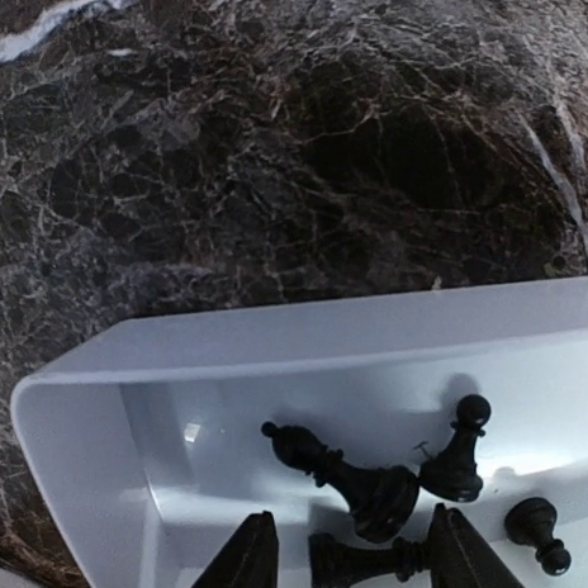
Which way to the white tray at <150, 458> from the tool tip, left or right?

left

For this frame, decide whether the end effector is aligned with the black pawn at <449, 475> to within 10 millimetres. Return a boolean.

false

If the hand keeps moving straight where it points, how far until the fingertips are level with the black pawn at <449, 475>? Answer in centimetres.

about 0.7 centimetres

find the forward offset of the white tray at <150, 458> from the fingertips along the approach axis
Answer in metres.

about 0.010 metres

